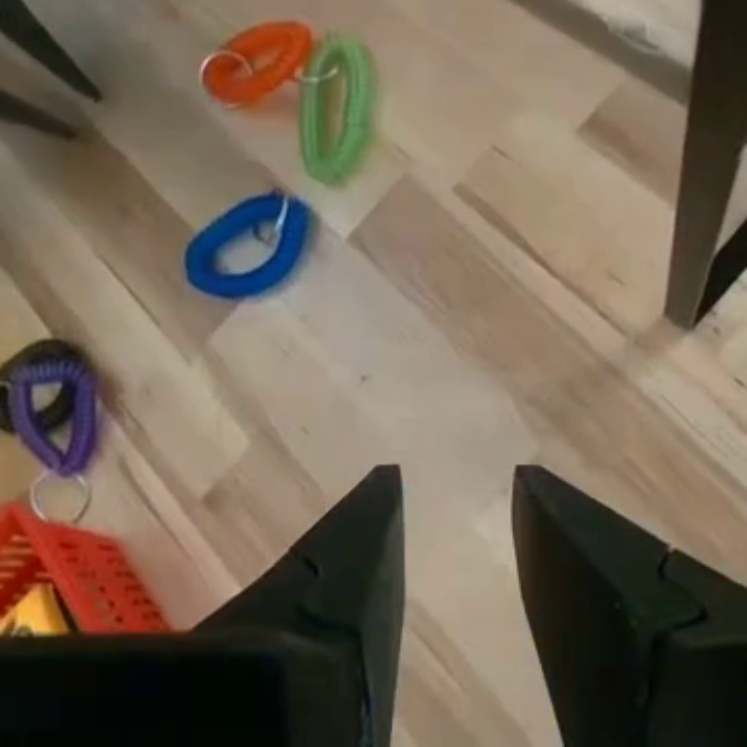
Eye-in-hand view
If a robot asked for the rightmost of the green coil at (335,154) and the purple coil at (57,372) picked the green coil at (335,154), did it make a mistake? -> no
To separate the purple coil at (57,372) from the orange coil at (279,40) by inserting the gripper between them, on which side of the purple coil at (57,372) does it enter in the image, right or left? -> right
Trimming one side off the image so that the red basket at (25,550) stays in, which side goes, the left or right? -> right
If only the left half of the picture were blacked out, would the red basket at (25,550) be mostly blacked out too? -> yes
